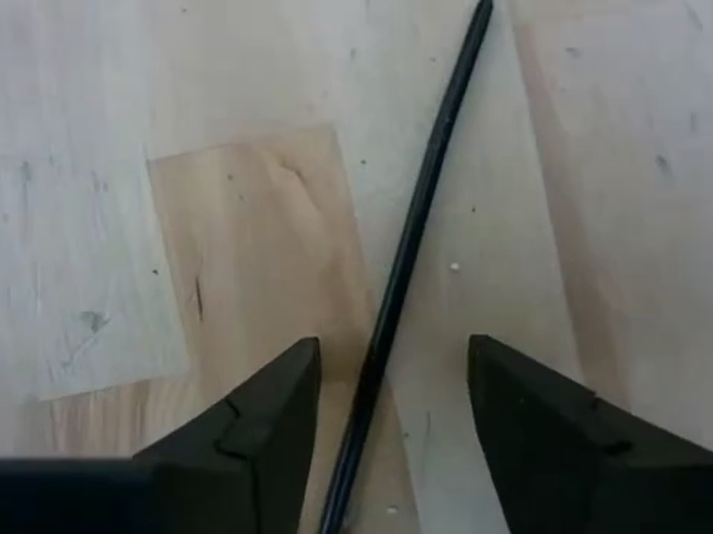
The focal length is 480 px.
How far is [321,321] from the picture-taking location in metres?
0.102

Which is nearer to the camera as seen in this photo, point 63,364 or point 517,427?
point 517,427

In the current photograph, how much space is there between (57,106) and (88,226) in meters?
0.026

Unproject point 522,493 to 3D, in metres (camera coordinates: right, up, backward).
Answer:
(0.027, -0.037, -0.079)

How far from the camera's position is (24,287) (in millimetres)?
99

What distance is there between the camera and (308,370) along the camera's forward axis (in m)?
0.087

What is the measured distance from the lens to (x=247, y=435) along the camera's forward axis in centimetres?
6.3

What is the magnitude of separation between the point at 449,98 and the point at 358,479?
3.30 inches

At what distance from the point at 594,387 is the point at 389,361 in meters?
0.046

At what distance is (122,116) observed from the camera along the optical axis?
3.89 inches

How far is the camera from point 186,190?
100 mm

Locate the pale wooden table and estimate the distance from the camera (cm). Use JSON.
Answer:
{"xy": [49, 178], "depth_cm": 9.8}

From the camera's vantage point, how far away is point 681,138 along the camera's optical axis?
10.4 cm

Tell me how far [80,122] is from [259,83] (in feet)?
0.124

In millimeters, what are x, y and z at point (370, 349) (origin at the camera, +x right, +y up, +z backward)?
(3, -18, -103)

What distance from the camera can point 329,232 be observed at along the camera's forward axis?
0.333 feet

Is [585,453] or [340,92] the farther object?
[340,92]

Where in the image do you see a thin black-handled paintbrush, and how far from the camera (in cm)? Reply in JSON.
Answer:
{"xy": [413, 252], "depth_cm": 10.2}
